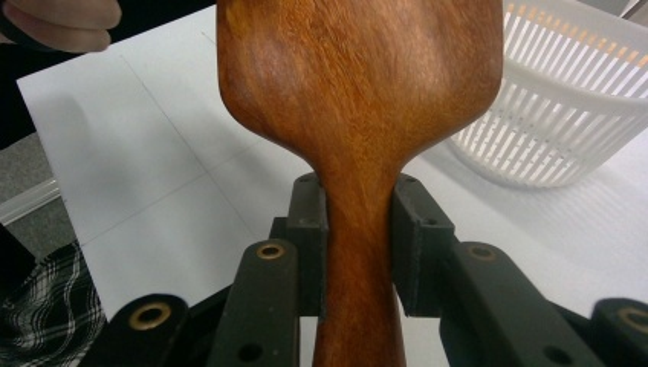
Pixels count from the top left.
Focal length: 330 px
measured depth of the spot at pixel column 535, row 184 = 24.8 centimeters
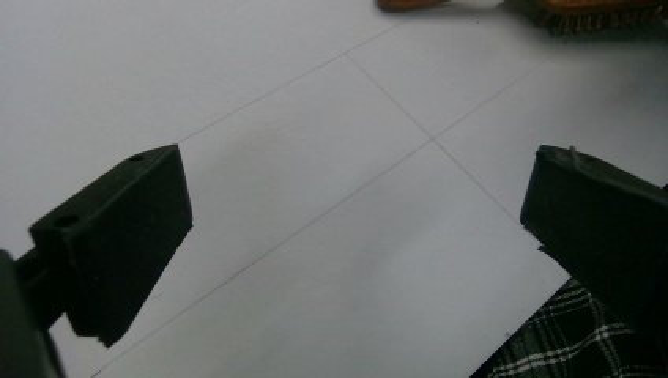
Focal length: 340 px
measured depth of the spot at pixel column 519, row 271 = 18.4 centimeters
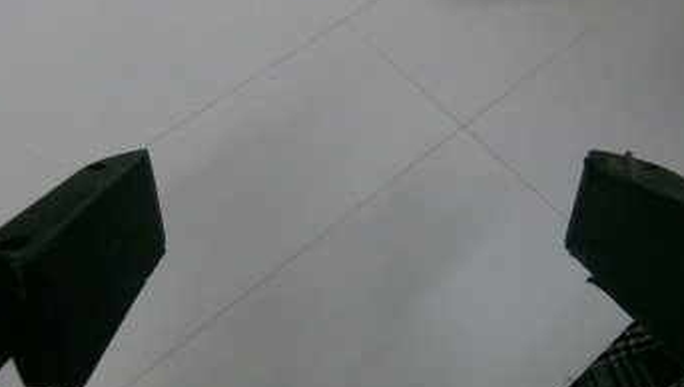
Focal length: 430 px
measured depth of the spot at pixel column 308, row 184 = 20.2 centimeters
